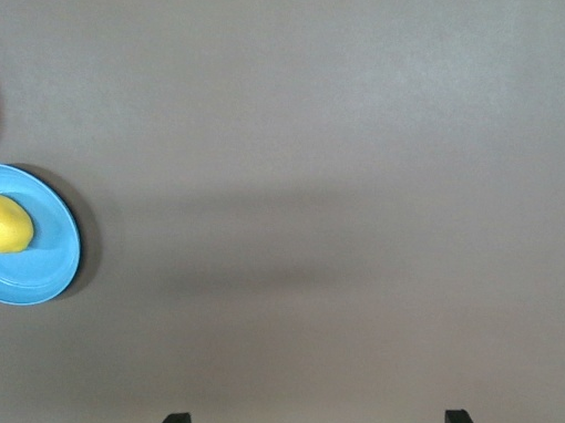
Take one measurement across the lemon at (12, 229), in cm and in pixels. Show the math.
Actual span ≈ 6.7 cm
Opposite edges: (12, 200), (12, 251)
Span in the image = 251 − 200 = 51 px
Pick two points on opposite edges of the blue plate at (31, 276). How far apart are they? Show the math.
Actual span ≈ 18.0 cm
Opposite edges: (35, 177), (35, 303)
Span in the image = 303 − 177 = 126 px
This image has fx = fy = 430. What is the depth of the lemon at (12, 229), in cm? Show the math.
Distance from the camera = focal length × actual span / span in the image = 430 × 6.7 / 51 = 56.5 cm
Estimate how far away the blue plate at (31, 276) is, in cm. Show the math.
Distance from the camera = focal length × actual span / span in the image = 430 × 18.0 / 126 = 61.4 cm
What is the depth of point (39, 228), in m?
0.587
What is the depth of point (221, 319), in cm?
62.6
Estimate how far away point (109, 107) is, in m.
0.542
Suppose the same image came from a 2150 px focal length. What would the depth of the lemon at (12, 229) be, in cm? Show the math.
Distance from the camera = focal length × actual span / span in the image = 2150 × 6.7 / 51 = 282.5 cm
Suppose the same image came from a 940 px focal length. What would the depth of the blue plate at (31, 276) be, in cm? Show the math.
Distance from the camera = focal length × actual span / span in the image = 940 × 18.0 / 126 = 134.3 cm
